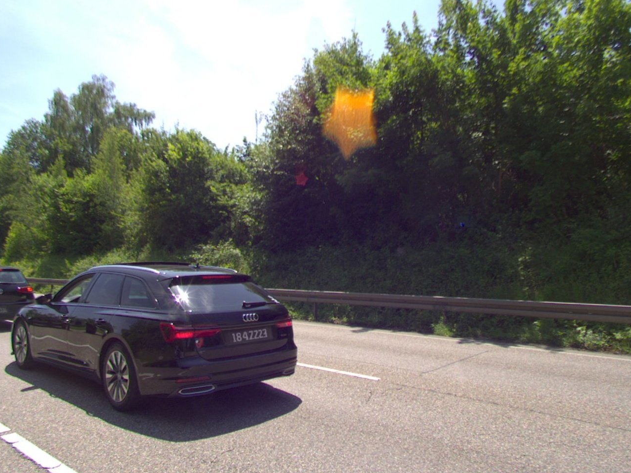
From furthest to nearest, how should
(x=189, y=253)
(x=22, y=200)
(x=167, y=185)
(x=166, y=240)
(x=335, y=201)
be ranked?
(x=22, y=200)
(x=166, y=240)
(x=167, y=185)
(x=189, y=253)
(x=335, y=201)

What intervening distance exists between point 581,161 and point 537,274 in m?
3.03

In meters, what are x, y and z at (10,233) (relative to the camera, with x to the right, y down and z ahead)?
(-28.57, -0.22, 45.43)

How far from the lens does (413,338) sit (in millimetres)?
10390

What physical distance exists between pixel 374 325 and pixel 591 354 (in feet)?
16.4

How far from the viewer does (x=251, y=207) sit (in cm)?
2230

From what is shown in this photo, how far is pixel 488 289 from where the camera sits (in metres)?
12.5

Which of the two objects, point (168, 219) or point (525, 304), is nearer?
point (525, 304)

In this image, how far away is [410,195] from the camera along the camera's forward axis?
17.4 m

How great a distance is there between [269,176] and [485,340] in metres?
11.3

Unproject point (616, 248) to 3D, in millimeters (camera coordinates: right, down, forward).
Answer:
(7041, 282, 11655)

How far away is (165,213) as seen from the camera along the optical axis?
998 inches

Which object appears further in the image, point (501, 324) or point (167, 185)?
point (167, 185)

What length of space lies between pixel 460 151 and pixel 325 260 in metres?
5.73

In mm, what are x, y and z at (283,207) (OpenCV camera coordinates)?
(-1239, -1108, 19174)

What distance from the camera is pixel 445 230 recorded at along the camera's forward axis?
15.2 meters

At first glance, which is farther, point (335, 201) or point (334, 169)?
point (335, 201)

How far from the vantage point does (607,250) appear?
11.6 meters

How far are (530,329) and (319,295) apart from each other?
889cm

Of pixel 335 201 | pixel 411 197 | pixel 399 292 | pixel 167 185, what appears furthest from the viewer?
pixel 167 185

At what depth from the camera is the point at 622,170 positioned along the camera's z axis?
44.1 ft

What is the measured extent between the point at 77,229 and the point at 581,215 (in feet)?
98.6

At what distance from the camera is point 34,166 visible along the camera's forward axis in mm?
52706
